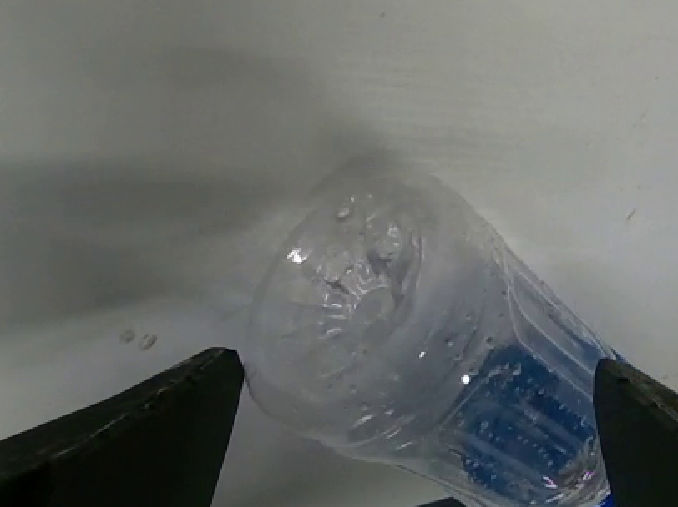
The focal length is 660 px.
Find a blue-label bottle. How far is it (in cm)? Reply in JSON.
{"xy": [440, 371], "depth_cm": 20.0}
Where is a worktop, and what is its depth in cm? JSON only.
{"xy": [657, 89], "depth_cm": 21.6}
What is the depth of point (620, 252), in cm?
23.9
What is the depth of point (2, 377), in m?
0.15
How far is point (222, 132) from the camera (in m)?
0.15
